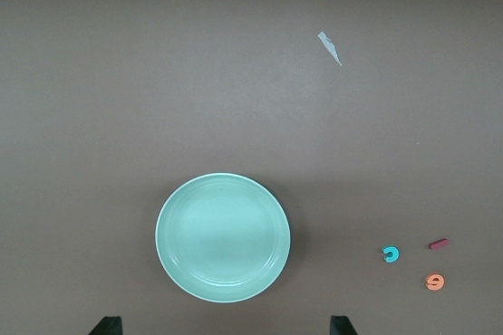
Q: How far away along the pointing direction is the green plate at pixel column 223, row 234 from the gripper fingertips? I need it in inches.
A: 14.4
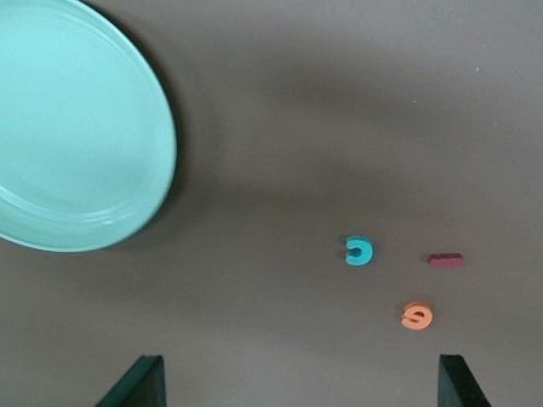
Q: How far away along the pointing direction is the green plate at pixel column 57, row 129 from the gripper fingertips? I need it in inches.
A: 7.7
